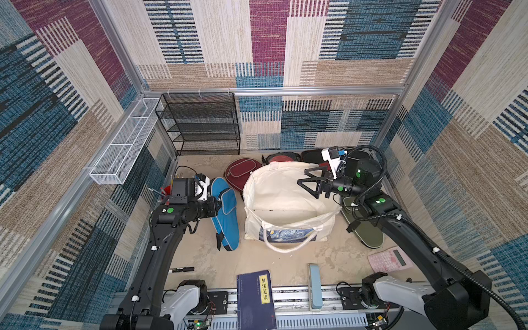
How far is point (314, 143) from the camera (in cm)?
124.5
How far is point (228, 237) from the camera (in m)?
0.787
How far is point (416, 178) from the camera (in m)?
0.935
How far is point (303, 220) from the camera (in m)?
0.746
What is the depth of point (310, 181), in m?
0.614
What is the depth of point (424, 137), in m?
0.868
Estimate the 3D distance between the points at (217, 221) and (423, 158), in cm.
88.3
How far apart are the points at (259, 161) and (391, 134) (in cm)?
71.6
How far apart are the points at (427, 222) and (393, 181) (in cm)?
27.6
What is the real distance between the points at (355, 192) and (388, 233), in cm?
13.5
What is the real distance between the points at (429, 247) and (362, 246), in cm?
44.4
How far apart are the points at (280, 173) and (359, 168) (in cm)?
35.5
